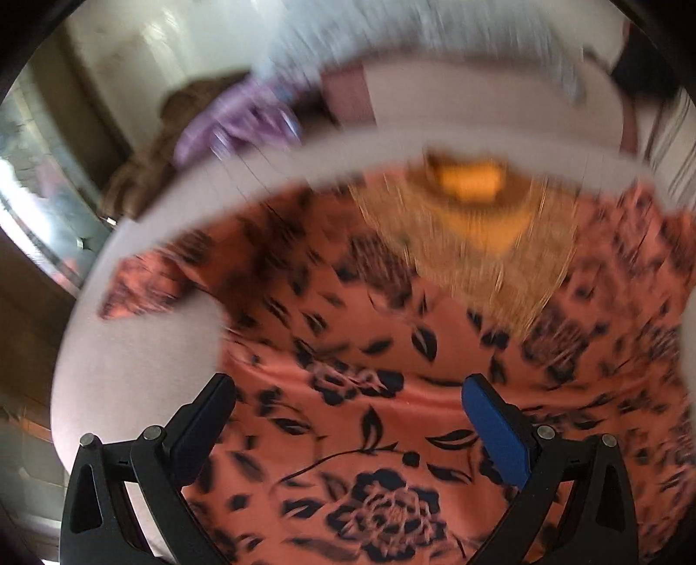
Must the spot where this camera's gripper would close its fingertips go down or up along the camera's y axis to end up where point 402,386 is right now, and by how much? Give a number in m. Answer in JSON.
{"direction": "down", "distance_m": 0.024}

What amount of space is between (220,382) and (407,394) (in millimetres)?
117

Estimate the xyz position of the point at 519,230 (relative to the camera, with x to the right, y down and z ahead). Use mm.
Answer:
(174, -68, 224)

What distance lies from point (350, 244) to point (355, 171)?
14.4cm

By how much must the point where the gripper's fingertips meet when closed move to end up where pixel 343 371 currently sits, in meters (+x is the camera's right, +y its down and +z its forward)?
(-0.003, 0.017, 0.051)

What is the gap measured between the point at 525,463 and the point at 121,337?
0.405 meters

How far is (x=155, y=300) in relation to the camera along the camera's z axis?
0.253m

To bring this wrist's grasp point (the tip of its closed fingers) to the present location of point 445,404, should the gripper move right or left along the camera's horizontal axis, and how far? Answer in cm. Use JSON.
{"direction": "right", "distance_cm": 6.3}

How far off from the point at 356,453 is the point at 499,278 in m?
0.176

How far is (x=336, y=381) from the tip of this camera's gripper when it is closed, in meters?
0.054

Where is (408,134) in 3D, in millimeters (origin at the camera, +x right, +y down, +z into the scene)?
(103, -281, 389)

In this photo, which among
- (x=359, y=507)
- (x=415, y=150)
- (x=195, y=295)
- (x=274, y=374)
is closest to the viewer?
(x=359, y=507)

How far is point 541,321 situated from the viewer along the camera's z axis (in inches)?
6.80

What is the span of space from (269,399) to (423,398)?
10.9 cm

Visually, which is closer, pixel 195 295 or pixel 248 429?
pixel 248 429

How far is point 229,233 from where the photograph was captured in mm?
200

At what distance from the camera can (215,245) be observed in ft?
0.623

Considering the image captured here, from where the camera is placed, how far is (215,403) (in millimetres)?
86

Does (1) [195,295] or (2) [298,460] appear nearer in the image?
(2) [298,460]

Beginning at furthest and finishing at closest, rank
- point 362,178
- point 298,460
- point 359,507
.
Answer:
1. point 362,178
2. point 298,460
3. point 359,507

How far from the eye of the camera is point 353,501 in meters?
0.132

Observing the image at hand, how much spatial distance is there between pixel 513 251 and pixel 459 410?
0.153 m

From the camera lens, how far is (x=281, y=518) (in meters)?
0.132

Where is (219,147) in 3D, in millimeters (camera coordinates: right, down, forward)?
(-244, -285, 406)

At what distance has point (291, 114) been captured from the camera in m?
0.391

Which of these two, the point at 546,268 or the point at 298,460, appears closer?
the point at 298,460

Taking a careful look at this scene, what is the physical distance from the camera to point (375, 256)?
0.240 m
